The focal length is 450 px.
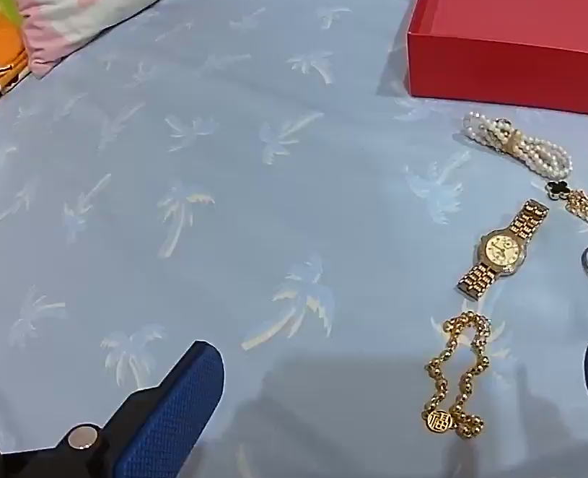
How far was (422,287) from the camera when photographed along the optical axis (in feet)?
0.651

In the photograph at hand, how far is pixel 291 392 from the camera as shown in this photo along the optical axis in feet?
0.604

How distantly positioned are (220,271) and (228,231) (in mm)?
26

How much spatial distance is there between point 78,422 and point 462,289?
0.203 meters

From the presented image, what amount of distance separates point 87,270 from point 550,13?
435 mm

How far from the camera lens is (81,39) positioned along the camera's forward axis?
0.481 m

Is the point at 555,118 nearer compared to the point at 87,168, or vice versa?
the point at 555,118

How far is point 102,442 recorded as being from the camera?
2.97 inches

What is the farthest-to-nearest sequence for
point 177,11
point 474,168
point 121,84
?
point 177,11 → point 121,84 → point 474,168

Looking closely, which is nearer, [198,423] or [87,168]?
[198,423]

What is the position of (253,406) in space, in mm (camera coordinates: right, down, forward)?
(-20, 72, 184)

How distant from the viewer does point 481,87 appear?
0.257 metres

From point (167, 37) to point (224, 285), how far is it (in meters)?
0.333

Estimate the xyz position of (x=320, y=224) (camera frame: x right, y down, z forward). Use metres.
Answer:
(0.014, -0.007, 0.235)

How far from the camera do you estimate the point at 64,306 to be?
24.1 cm

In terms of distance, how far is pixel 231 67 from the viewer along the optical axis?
0.358 meters

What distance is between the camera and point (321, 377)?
185mm

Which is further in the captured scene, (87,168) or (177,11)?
(177,11)

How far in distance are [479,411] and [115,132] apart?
1.060 ft

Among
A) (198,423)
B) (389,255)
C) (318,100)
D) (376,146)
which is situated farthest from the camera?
(318,100)

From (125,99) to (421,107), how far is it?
0.260 metres

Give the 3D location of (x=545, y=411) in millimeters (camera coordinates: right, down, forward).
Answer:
(97, 72, 149)

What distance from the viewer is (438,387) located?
16.9 cm
